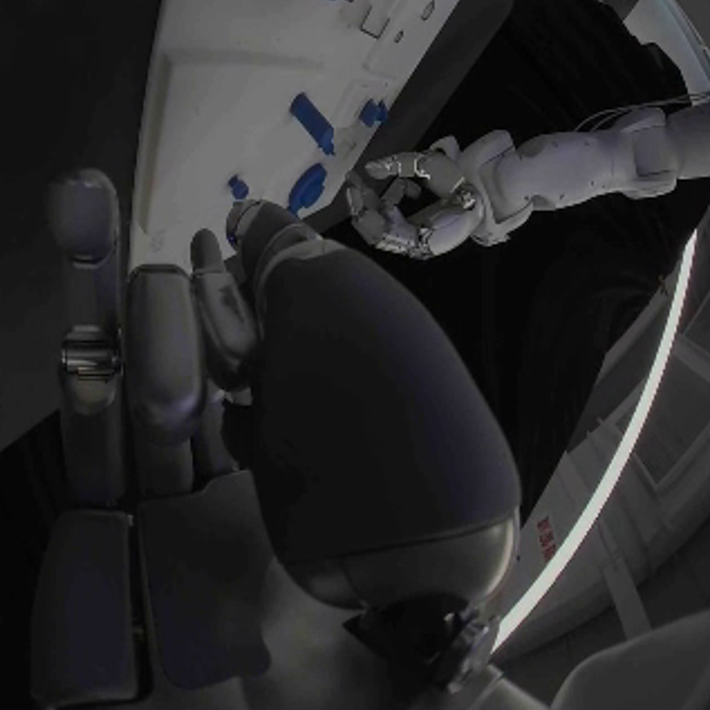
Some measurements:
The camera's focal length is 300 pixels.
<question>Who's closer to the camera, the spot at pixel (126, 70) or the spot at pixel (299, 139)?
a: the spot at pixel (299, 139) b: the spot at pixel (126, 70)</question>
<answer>b</answer>
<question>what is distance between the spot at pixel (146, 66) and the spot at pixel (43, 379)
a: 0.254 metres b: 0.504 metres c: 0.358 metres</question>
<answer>a</answer>
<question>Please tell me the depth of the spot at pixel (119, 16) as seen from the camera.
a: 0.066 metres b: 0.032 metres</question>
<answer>a</answer>
